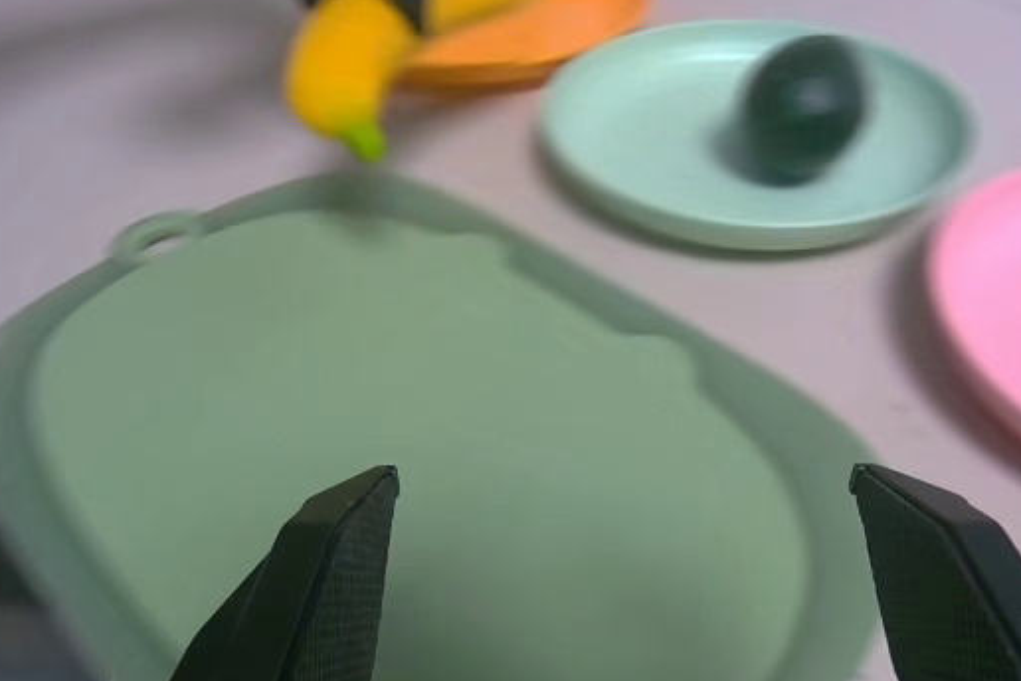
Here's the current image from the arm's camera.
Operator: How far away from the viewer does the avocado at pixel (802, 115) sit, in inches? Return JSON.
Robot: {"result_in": 12.8}
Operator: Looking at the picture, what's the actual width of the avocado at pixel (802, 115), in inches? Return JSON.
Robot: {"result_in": 2.0}
